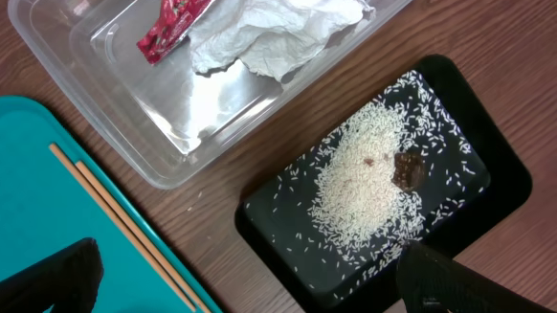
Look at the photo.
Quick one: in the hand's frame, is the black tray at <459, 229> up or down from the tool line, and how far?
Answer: down: 6.3 inches
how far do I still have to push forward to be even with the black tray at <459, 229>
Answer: 8.1 inches
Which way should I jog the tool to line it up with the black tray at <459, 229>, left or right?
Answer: right
